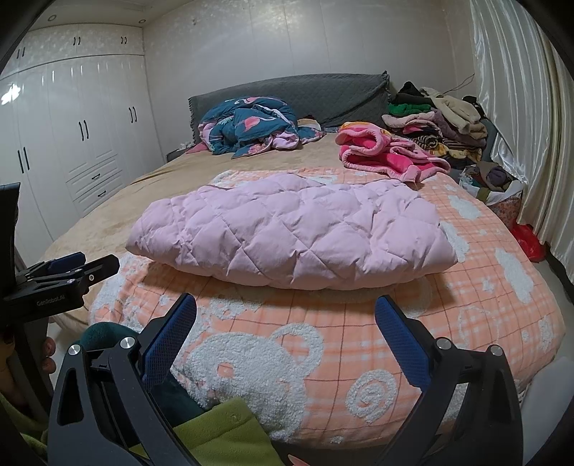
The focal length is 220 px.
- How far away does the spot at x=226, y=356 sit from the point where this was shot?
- about 26.4 cm
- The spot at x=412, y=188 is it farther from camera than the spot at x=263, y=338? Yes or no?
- yes
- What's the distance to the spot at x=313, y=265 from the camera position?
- about 28.2 cm
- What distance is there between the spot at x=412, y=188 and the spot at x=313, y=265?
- about 55.1 cm
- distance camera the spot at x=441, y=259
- about 23.8 cm
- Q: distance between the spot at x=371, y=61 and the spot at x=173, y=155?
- about 251.5 cm
